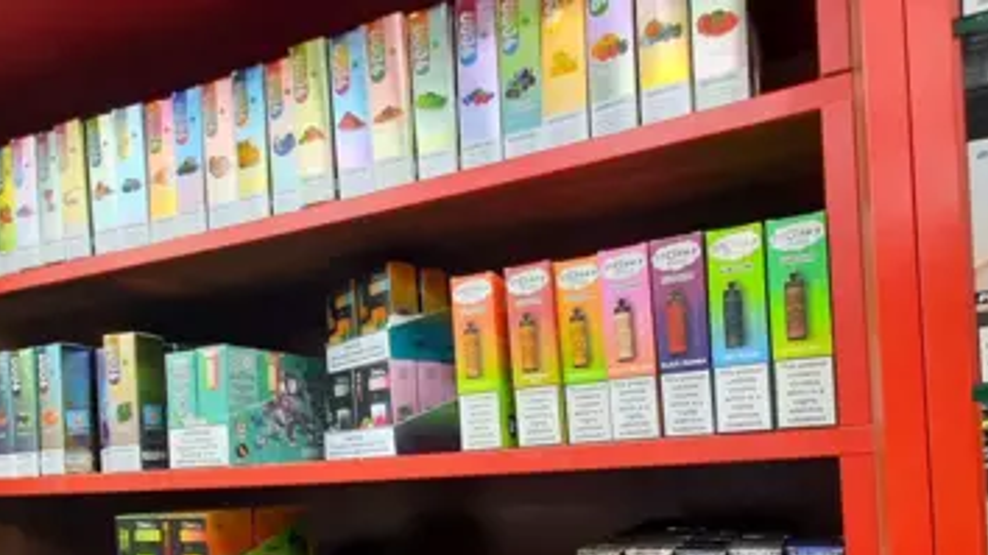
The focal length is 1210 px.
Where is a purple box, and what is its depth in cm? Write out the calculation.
Location: (682, 336)
Edges: (676, 238), (690, 433)
Size in the image = √((690 - 676)² + (433 - 238)²) = 196 px
Actual size ≈ 13.1 cm
Depth = focal length × actual size / size in the image = 1210 × 13.1 / 196 = 80.9 cm
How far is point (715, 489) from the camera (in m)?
1.022
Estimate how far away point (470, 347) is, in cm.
89.2
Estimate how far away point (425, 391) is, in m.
0.952
